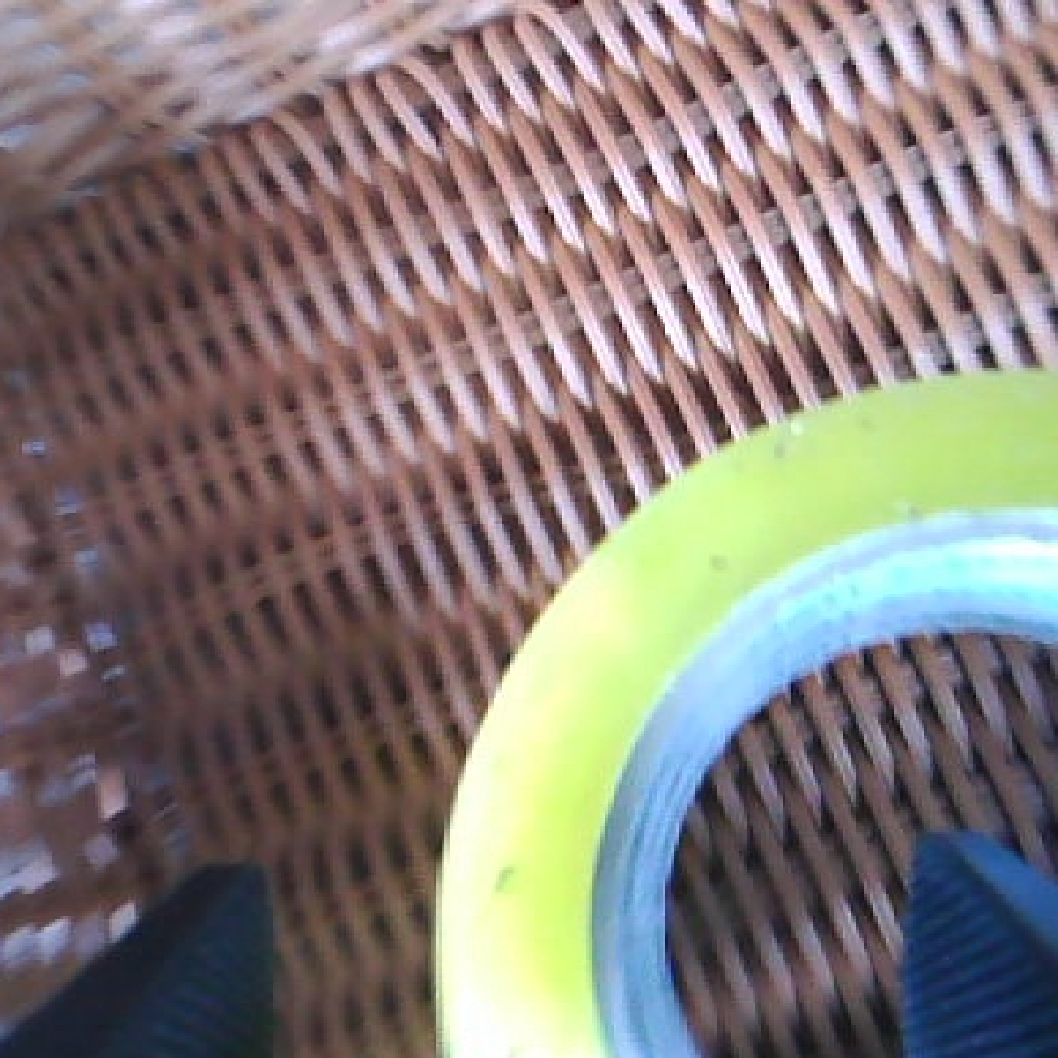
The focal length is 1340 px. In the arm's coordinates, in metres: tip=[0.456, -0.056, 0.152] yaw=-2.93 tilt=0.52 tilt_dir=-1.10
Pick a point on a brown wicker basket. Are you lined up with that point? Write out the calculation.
Brown wicker basket: at (224, 347)
Where the gripper would land: (642, 952)
Error right in the picture ≈ -0.072 m
Error up in the picture ≈ 0.081 m
Picture right, in the arm's axes = (cos(yaw), sin(yaw)) = (cos(-2.93), sin(-2.93)) = (-0.978, -0.210)
Picture up, in the arm's axes = (-sin(yaw), cos(yaw)) = (0.210, -0.978)
Move = error right × picture right + error up × picture up = -0.072 × (-0.978, -0.210) + 0.081 × (0.210, -0.978) = (0.087, -0.064) m
Target = tip + move = (0.456, -0.056) + (0.087, -0.064) = (0.543, -0.120) m
Length of the move = √(0.087² + (-0.064)²) = 0.108 m
Lined up (within 0.02 m)? 0.108 ≥ 0.02, so no
